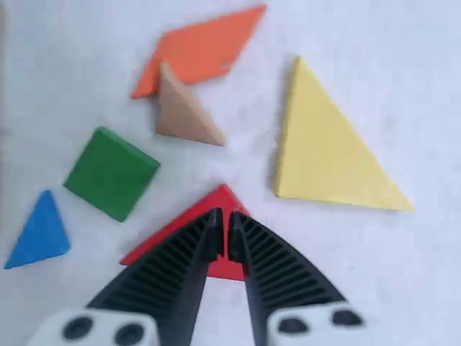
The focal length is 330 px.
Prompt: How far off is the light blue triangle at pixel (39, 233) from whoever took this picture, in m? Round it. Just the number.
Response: 0.17

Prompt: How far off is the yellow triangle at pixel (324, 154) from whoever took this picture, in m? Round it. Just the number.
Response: 0.16

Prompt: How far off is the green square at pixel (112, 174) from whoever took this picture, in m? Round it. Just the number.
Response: 0.16

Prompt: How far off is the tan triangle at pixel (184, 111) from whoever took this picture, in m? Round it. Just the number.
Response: 0.15

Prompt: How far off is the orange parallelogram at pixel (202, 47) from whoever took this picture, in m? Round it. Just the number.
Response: 0.16

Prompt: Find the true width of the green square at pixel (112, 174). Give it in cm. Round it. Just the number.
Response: 3

